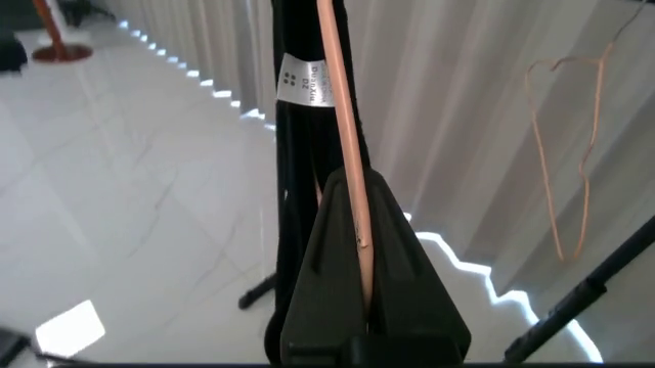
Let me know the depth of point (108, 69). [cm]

243.0 cm

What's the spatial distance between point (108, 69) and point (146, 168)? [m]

1.267 m

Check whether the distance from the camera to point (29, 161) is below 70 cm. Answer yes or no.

no

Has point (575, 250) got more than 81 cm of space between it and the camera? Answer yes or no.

yes

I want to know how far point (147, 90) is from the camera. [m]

2.247 m

